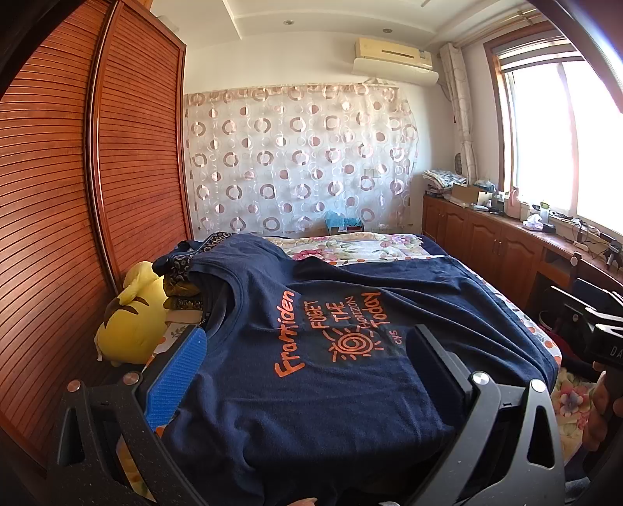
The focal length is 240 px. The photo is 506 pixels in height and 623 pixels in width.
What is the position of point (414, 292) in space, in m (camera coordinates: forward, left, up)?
(0.410, -0.202, -0.055)

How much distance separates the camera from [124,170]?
0.659 meters

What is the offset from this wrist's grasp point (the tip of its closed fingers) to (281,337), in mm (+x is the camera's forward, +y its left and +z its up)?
(203, 33, -73)

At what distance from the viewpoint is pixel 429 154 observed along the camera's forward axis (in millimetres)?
1981

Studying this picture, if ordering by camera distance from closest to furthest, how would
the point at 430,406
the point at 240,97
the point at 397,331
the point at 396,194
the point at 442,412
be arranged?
the point at 442,412 → the point at 430,406 → the point at 397,331 → the point at 240,97 → the point at 396,194

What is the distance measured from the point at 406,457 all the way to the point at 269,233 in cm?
214.4

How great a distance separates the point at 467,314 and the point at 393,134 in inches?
82.00

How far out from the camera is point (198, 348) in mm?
101

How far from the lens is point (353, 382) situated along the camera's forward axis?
0.839ft

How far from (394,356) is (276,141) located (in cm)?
202.3

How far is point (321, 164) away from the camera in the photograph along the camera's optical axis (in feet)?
6.557

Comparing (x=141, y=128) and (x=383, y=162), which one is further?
(x=383, y=162)

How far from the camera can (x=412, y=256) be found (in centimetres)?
124.1

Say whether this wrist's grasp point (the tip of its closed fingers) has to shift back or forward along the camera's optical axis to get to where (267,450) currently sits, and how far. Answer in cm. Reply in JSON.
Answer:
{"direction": "forward", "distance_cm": 4.3}

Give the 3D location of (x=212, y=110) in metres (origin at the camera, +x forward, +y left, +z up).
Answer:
(1.724, 0.817, 1.356)

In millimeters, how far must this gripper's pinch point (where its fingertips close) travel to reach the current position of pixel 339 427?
152

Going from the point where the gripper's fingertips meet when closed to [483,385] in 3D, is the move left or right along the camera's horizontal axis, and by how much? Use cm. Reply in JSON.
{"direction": "right", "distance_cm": 5.9}

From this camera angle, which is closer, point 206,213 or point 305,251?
point 305,251

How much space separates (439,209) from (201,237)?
224.4cm

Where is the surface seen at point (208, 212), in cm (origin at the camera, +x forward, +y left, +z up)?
(209.3, 89.9, 46.7)

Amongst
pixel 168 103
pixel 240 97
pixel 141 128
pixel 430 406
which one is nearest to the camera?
pixel 430 406

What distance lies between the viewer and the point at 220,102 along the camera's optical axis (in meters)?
1.705

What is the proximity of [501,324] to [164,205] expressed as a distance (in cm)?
127.7

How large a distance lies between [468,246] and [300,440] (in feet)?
6.100

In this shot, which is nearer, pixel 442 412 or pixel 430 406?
pixel 442 412

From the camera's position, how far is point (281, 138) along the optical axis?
1890mm

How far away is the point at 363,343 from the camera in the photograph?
32.0 cm
